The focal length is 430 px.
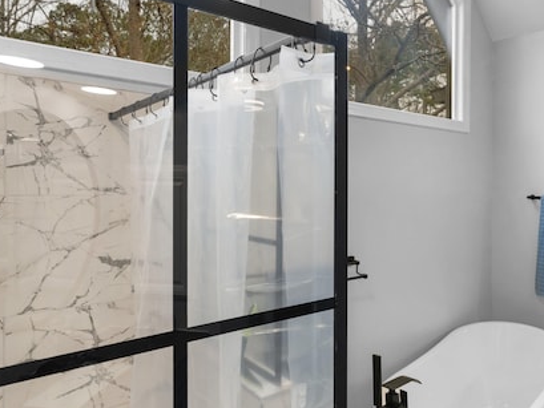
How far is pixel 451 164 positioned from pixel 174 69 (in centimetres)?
223

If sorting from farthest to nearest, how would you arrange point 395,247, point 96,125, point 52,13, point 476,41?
point 476,41, point 395,247, point 52,13, point 96,125

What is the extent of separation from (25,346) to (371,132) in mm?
1825

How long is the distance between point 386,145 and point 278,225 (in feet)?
4.39

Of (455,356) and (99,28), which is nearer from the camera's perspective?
(99,28)

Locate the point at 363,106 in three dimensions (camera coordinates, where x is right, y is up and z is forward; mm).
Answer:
(477, 505, 2196)

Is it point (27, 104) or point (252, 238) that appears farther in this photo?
point (252, 238)

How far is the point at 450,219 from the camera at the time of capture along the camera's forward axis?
8.97 feet

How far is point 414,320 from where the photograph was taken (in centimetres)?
251

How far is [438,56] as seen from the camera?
2.73m

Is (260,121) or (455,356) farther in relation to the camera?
(455,356)

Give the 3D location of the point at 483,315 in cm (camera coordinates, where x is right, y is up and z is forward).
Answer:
(148, -78, 301)

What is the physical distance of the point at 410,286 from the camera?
8.19ft

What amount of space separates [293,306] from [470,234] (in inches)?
83.0

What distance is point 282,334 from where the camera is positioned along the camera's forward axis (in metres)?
1.20

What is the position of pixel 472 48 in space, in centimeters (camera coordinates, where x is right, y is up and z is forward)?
(135, 104, 281)

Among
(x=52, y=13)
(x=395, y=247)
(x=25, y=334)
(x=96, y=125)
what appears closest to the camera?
(x=25, y=334)

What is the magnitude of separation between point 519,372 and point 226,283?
7.50 feet

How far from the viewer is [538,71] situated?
9.02 ft

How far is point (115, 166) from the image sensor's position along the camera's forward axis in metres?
1.04

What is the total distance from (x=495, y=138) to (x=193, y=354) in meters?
2.79

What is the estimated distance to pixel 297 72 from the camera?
121 centimetres

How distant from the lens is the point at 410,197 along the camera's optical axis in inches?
97.6
